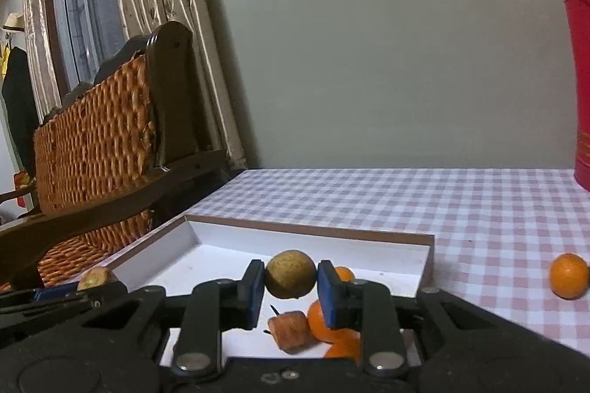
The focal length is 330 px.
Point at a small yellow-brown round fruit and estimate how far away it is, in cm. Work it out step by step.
Position in the image: (290, 277)
Edge pixels: (290, 250), (290, 298)
Size in the image = 298 - 250 = 48 px
Real size ~ 2.1 cm
Distance from the camera = focal length * real size / size in the image = 330 * 2.1 / 48 = 14.4 cm
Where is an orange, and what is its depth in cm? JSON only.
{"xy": [564, 267], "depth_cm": 18.7}
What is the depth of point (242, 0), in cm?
64.9
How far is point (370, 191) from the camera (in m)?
0.499
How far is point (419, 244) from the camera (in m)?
0.268
